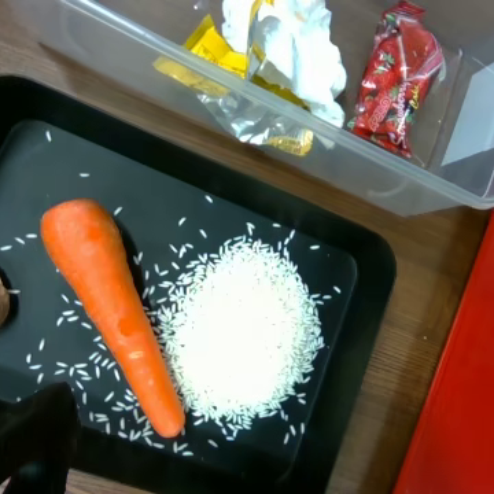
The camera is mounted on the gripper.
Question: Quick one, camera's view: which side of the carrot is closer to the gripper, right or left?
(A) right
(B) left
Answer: (A) right

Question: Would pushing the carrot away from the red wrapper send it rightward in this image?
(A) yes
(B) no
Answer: (B) no

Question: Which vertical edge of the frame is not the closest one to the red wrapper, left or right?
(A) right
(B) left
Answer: (B) left

